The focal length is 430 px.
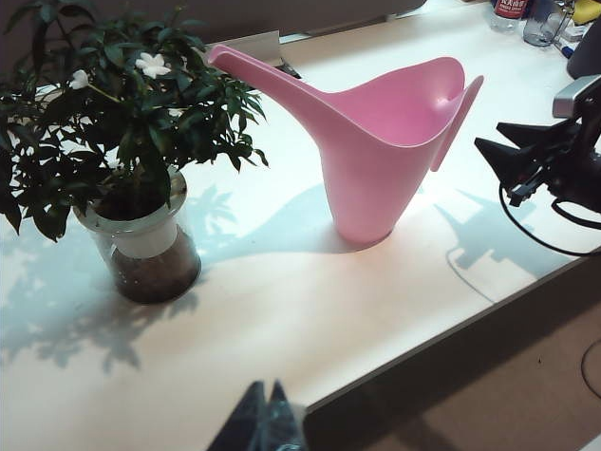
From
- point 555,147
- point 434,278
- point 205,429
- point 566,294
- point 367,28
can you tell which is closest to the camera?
point 205,429

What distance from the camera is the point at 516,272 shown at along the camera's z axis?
1.860 ft

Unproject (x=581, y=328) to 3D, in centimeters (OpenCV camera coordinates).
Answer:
(82.2, 30.3, 125.0)

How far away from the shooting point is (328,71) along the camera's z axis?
0.889 metres

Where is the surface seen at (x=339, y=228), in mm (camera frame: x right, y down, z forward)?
(53, 4, 585)

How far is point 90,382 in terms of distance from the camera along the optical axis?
1.501 feet

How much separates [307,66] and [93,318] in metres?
0.639

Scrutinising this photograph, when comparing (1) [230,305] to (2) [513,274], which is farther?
(2) [513,274]

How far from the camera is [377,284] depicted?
548 millimetres

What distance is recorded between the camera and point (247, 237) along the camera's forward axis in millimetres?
592

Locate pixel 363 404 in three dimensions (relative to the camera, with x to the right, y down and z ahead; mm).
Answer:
(158, 454, 1089)

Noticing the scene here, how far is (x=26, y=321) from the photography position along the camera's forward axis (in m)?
0.501

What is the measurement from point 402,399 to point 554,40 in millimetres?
937

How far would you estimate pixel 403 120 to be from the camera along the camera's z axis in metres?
0.520

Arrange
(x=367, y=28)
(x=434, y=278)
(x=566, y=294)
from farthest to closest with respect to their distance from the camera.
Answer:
(x=566, y=294)
(x=367, y=28)
(x=434, y=278)

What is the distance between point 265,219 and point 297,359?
0.697 ft

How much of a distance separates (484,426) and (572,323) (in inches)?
17.88

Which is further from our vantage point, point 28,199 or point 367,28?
point 367,28

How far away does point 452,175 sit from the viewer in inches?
27.13

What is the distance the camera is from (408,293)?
0.540 meters

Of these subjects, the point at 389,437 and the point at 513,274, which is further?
the point at 389,437

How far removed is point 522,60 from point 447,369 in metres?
0.787

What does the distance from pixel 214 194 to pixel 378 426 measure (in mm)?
748
